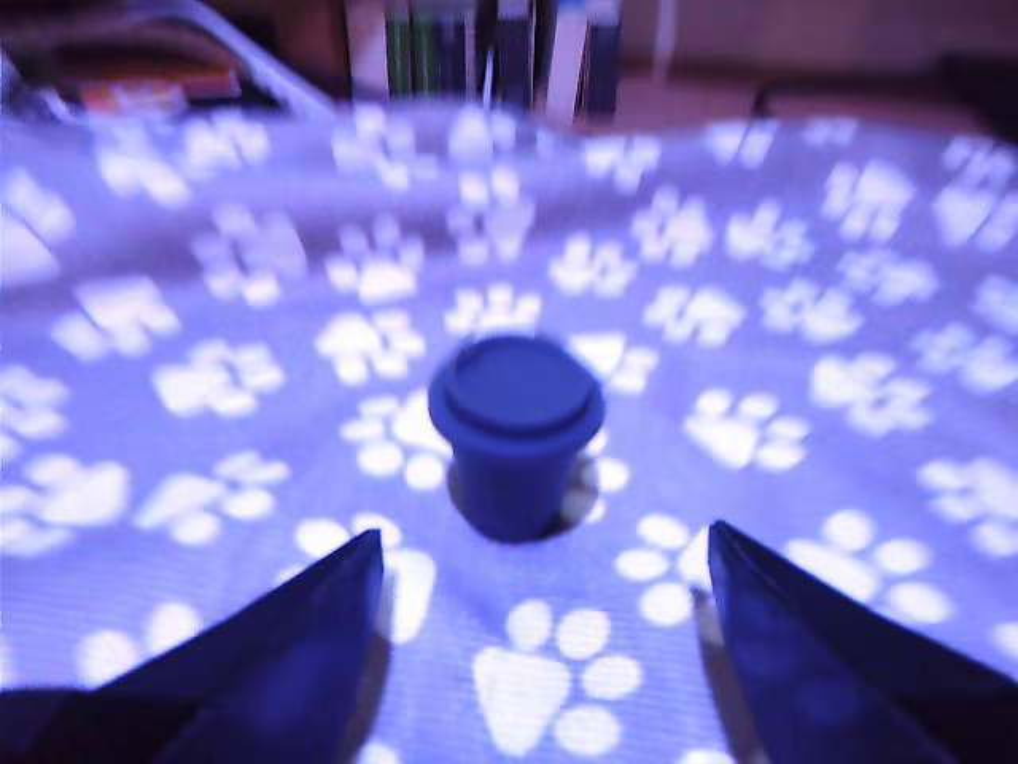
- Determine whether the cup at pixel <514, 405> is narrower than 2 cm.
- nope
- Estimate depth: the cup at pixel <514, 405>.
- about 13.9 cm
